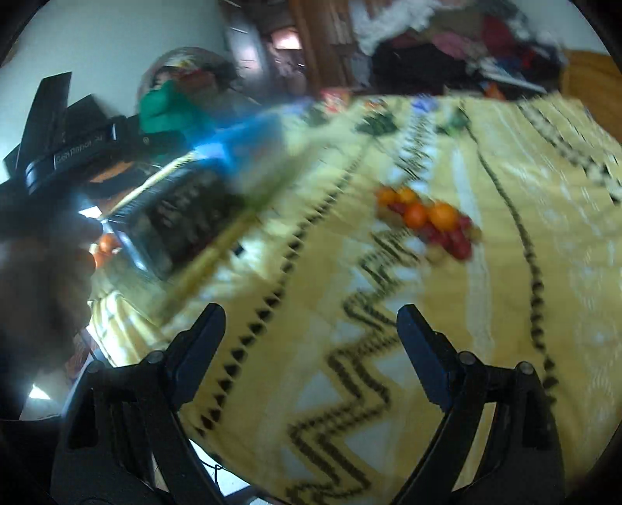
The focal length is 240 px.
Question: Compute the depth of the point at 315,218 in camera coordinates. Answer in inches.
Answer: 14.4 in

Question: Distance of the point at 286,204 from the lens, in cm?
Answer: 41.2 cm

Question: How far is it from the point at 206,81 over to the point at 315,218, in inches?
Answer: 78.0 in

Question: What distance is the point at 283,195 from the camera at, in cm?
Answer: 44.7 cm

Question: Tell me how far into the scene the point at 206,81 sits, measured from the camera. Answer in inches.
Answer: 60.1 in

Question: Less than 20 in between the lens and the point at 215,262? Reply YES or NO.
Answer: YES

